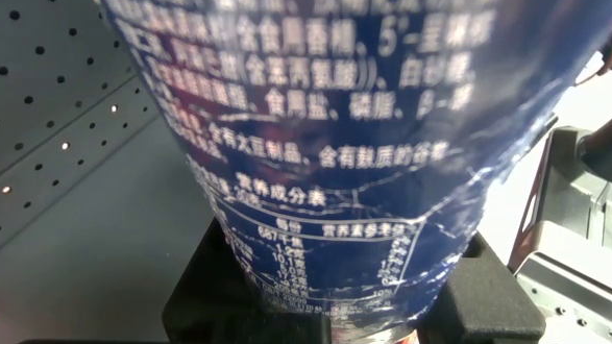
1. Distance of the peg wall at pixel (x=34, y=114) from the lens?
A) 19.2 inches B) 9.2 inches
B
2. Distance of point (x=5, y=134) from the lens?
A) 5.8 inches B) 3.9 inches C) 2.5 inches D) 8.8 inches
D
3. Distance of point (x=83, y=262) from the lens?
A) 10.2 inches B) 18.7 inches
A
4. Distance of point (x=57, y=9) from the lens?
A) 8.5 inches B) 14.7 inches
A
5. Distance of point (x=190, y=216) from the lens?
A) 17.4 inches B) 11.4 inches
B
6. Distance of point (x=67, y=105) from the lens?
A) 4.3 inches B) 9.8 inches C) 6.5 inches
B
